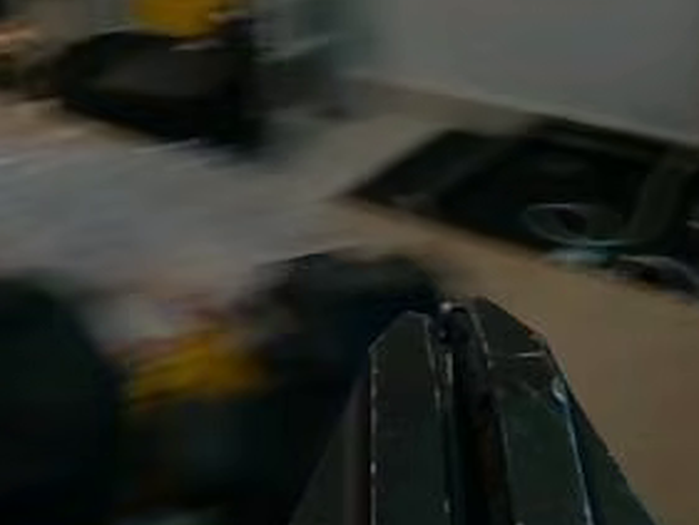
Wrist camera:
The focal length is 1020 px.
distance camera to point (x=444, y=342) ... 0.098 metres
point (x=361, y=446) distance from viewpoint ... 0.083 metres
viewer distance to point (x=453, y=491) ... 0.078 metres
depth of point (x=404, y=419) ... 0.084 metres
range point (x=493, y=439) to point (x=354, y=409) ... 0.013 metres
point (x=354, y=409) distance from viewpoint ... 0.087 metres
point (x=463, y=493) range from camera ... 0.079 metres
